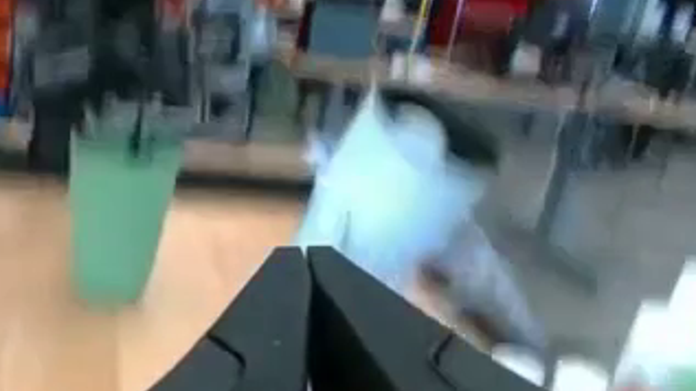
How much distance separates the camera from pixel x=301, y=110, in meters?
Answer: 3.631 meters
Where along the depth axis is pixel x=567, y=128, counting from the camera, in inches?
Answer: 119.5 inches
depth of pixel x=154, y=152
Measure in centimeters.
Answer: 52.9 centimeters
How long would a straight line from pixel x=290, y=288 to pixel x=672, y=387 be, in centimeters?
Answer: 32.9 centimeters
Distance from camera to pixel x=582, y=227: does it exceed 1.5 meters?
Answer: Yes
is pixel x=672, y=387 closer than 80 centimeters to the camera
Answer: Yes
